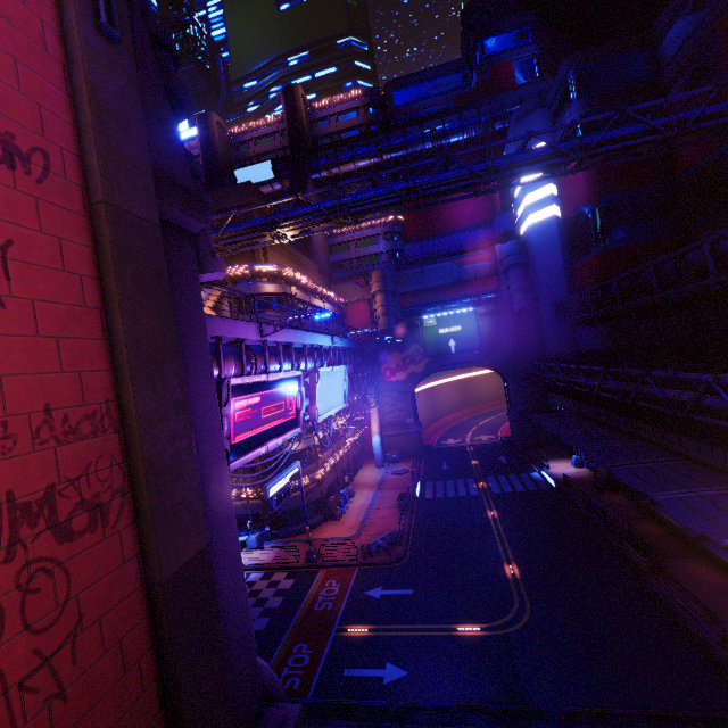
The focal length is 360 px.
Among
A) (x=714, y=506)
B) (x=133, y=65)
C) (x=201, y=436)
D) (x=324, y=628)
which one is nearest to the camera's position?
(x=133, y=65)

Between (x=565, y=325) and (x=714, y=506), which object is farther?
(x=565, y=325)

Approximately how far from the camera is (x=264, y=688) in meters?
10.4

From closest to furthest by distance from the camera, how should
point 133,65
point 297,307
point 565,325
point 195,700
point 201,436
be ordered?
1. point 195,700
2. point 133,65
3. point 201,436
4. point 297,307
5. point 565,325

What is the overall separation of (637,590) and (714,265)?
17.6 metres

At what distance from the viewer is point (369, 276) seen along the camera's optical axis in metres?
52.4

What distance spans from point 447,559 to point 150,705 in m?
21.8

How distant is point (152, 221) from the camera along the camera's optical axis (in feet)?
22.7

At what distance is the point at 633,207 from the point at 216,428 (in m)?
43.4

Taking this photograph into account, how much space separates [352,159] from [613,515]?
179 feet

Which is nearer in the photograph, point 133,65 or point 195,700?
point 195,700

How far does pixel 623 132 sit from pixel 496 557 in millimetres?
26865

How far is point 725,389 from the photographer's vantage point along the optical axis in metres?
16.1

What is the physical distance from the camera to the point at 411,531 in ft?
94.2

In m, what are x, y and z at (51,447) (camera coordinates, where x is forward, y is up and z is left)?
(4.85, -1.11, 4.16)

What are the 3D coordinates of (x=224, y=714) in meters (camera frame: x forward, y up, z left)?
(6.77, -6.53, 2.59)

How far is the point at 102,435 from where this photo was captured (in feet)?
18.3

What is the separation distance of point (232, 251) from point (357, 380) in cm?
1668

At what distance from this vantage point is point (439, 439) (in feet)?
191

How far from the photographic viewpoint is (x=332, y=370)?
76.9 feet

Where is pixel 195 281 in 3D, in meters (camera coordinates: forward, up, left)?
(9.80, 2.22, 4.55)

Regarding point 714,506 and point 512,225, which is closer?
point 714,506

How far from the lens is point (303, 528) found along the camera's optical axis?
1218 inches
